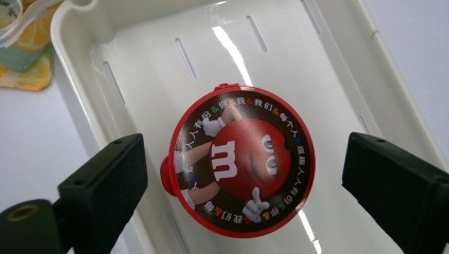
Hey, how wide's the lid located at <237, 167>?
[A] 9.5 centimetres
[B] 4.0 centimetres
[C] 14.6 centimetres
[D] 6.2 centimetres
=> D
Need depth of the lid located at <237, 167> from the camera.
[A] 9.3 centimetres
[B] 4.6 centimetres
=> A
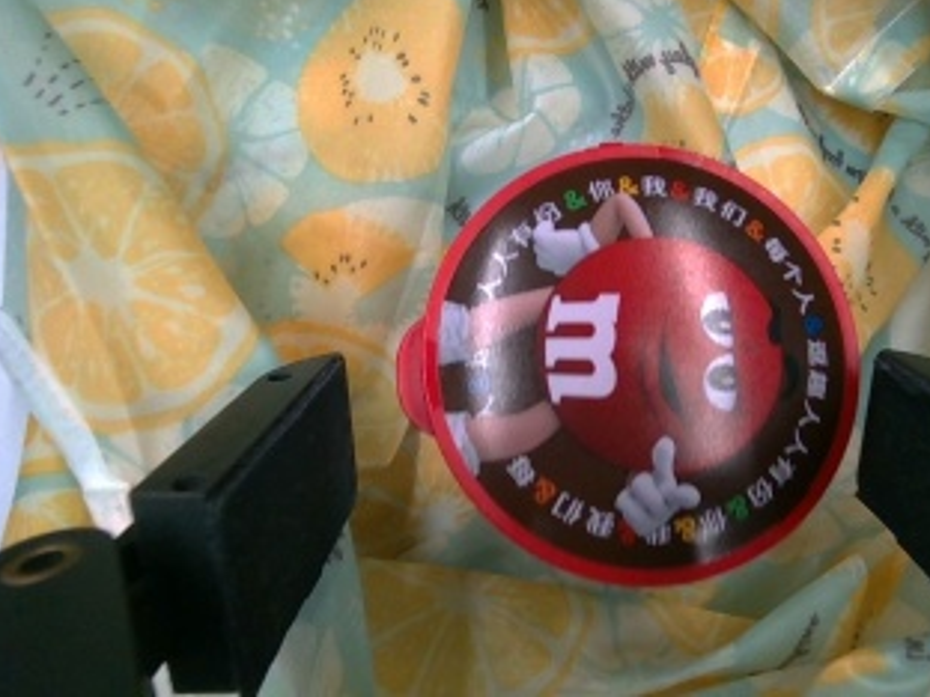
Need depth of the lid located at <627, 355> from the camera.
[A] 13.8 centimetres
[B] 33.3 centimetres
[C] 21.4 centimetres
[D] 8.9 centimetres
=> D
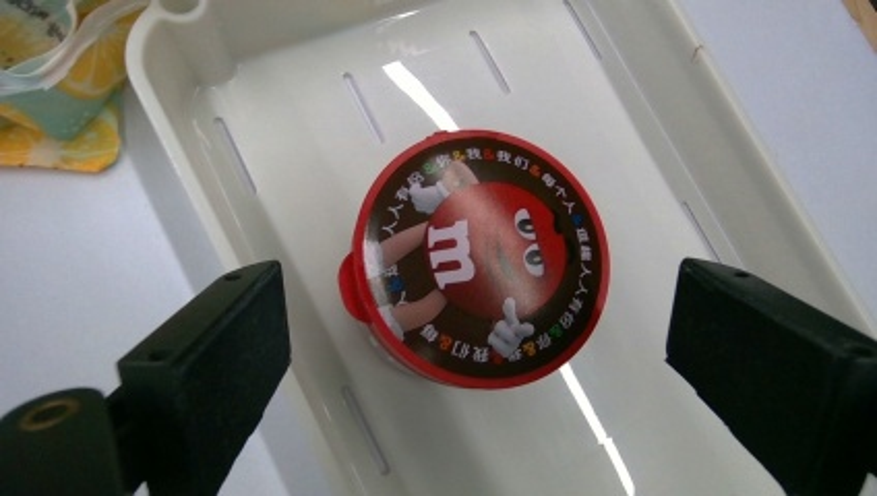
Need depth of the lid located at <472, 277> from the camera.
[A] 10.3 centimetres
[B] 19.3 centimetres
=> A
